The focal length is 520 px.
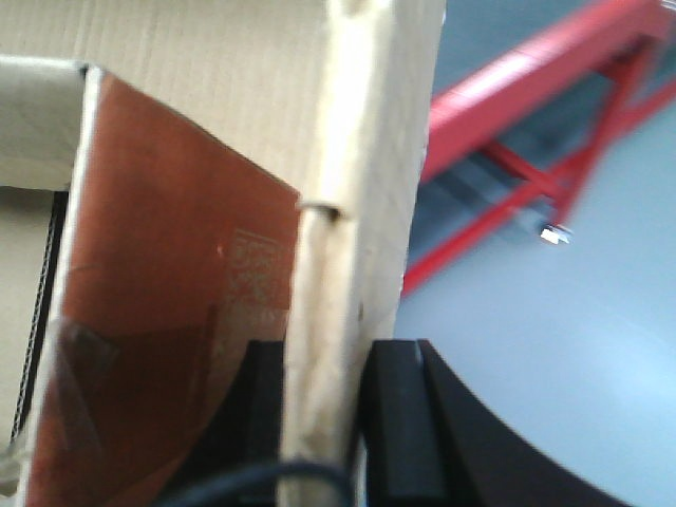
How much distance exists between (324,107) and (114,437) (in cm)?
8.5

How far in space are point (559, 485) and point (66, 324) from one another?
0.276 feet

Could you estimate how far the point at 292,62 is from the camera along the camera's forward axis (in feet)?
0.854

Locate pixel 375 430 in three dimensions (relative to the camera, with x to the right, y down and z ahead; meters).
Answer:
(0.006, 0.032, 0.085)

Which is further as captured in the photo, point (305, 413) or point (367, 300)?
point (367, 300)

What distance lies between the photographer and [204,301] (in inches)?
5.74

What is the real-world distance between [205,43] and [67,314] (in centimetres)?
20.7

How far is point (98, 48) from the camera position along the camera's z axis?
0.274 metres

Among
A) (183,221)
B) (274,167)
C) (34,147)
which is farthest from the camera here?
(274,167)

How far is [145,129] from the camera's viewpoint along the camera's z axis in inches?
4.33

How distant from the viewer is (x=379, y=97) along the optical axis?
0.090m

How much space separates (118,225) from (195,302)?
4.2 cm

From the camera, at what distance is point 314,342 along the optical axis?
83 millimetres

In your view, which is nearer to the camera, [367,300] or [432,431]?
[432,431]

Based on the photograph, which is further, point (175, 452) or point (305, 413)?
point (175, 452)

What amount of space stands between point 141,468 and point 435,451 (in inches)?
3.24

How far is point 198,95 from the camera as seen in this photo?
0.269 meters

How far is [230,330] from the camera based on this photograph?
0.170m

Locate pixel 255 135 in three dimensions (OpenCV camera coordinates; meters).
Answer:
(-0.042, -0.051, 0.262)

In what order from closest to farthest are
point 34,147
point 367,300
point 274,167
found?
point 367,300, point 34,147, point 274,167

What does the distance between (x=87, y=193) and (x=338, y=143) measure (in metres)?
0.050

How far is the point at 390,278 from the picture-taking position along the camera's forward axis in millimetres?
150

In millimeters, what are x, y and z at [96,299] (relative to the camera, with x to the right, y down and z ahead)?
(-47, 12, 101)
